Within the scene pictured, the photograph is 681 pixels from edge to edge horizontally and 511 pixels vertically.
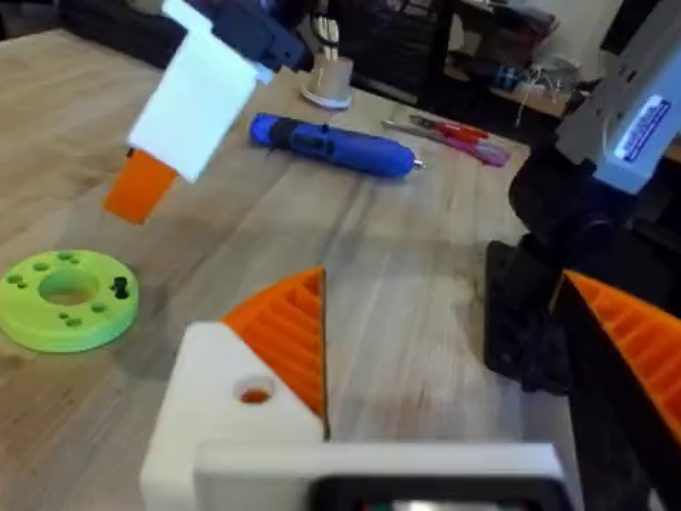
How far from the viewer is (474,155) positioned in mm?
806

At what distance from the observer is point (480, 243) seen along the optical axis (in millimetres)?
589

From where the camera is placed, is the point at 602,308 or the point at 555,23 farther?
the point at 555,23

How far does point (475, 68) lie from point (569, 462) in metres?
1.845

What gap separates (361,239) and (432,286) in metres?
0.088

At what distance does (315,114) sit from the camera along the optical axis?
2.579 feet

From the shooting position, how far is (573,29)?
229.1 centimetres

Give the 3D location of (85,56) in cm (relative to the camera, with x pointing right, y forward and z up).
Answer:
(-37.3, 74.5, 29.2)

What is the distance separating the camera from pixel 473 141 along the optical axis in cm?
83.7

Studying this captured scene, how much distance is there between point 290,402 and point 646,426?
3.24 inches

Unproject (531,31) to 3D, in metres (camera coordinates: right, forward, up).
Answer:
(0.706, 1.954, 0.827)

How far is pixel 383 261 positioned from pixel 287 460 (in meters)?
0.428

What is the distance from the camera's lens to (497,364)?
417 mm

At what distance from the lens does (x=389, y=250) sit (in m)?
0.529

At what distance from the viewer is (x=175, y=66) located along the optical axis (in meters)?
0.240

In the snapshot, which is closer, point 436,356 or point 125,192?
point 125,192

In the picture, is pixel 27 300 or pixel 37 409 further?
pixel 27 300
